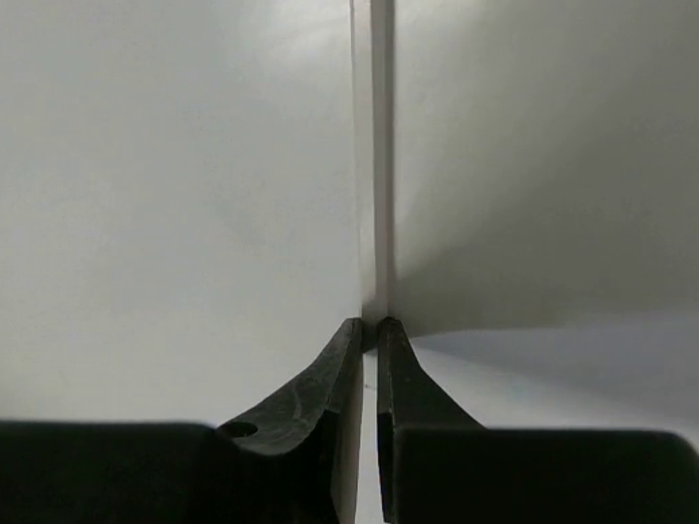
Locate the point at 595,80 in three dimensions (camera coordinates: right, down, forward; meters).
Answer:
(0.043, -0.032, 0.090)

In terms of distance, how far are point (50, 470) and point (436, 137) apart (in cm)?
9.2

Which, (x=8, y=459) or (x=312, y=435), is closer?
(x=8, y=459)

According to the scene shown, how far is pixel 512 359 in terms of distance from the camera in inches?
5.40

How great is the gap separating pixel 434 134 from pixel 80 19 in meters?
0.088

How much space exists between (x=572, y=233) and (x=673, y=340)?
0.036 metres

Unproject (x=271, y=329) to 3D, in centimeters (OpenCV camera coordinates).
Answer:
(-2.4, 2.1, 17.1)

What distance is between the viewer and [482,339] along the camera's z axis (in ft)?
0.450

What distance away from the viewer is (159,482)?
0.033m

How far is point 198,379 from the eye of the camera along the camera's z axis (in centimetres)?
20.8

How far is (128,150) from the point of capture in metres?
0.149

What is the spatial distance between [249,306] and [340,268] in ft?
0.130

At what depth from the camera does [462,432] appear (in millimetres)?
33

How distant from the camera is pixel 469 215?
11.7 centimetres

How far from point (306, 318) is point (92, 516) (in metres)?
0.129

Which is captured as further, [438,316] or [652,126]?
[438,316]

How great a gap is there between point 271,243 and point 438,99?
64 mm

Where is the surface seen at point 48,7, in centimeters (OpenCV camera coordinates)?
(-7.1, -6.0, 13.1)

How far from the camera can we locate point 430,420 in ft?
0.256

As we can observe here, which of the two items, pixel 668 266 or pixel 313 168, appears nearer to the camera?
pixel 668 266

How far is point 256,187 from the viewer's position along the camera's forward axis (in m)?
0.138

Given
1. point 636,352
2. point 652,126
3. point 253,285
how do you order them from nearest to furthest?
point 652,126
point 636,352
point 253,285

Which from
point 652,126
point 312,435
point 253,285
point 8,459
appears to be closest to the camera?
point 8,459
